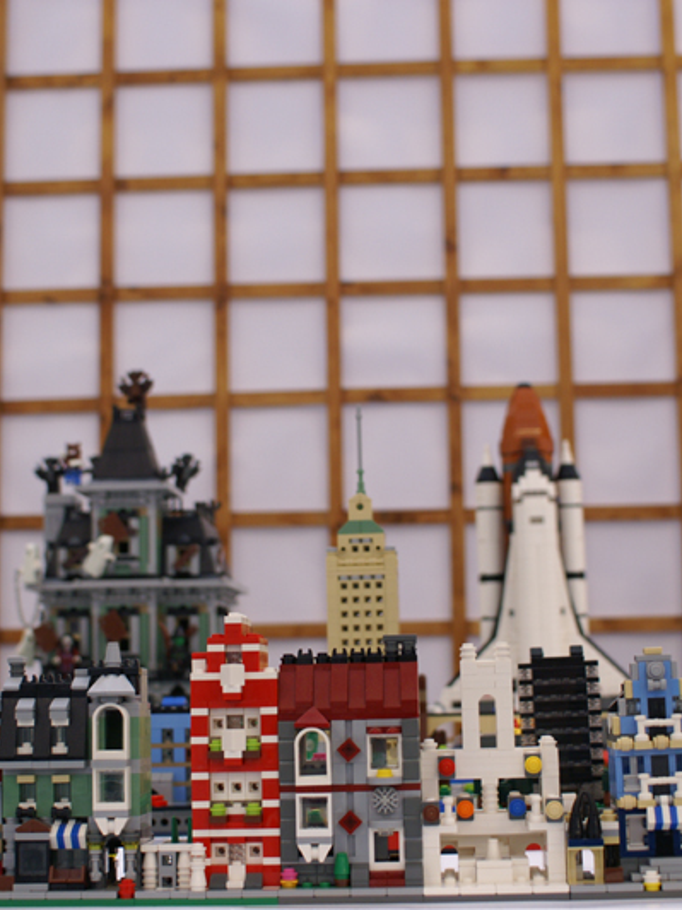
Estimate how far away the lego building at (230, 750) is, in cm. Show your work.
Endpoints: (231, 612), (237, 889)
Physical size ≈ 12.9 cm
Size in the image = √((237 - 231)² + (889 - 612)²) = 277 px
Focal length ≈ 1590 px
Depth = focal length · physical size / size in the image = 1590 · 12.9 / 277 = 74.0 cm
